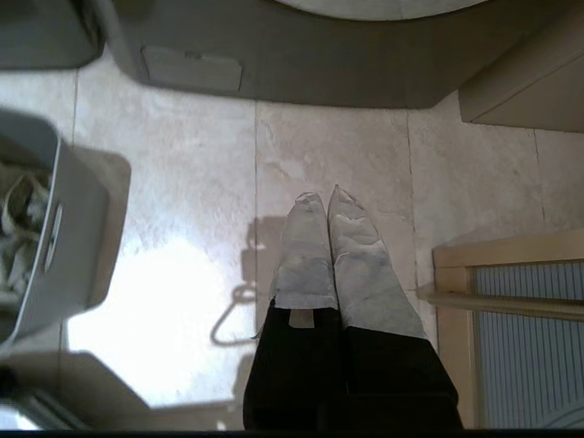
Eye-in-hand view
Comparing how far the basket located at (79, 243) and the spot at pixel (240, 137) are from the camera, the nearer is the basket located at (79, 243).
The spot at pixel (399, 107) is at a depth of 78.6 centimeters.
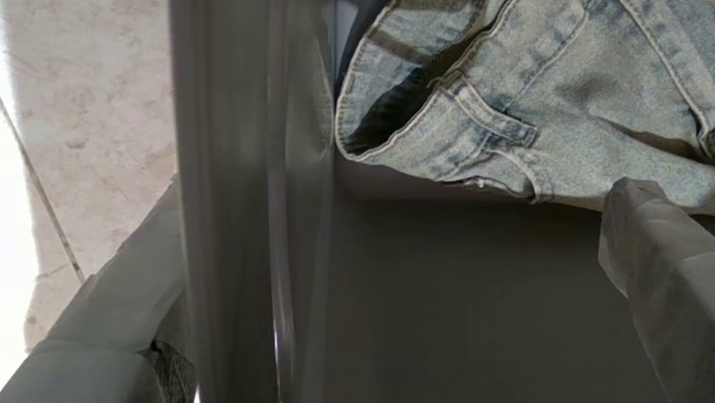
The spot at pixel (441, 351) is at a depth of 22.4 centimeters.
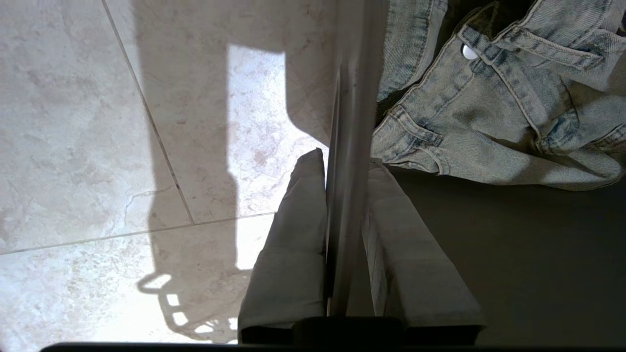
The denim located at (489, 112) is at a depth of 25.3 centimeters.
